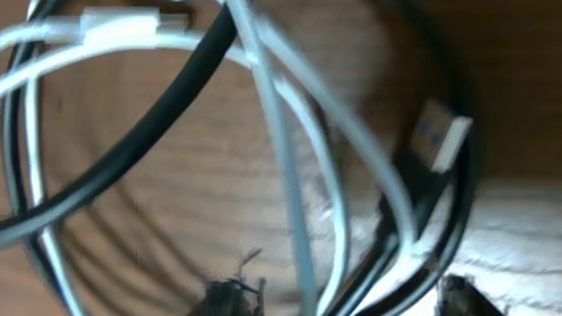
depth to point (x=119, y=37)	134 mm
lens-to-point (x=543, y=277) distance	113 mm
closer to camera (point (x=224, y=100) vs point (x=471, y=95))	point (x=471, y=95)
